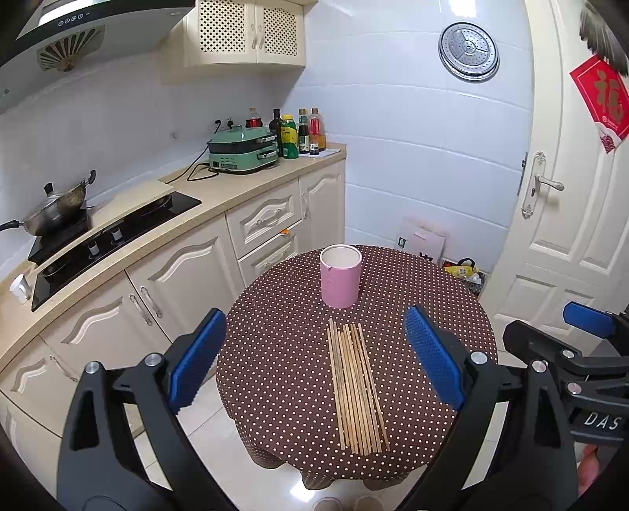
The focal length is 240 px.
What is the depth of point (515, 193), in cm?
82.4
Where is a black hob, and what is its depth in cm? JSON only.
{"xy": [136, 224], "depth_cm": 67.7}
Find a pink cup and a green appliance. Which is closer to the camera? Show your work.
Pink cup: pixel (346, 272), depth: about 43.2 cm
Green appliance: pixel (239, 149), depth: about 94.3 cm
Depths: 43.2 < 94.3
Closer to the camera: pink cup
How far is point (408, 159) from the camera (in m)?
1.099
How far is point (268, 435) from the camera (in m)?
0.279
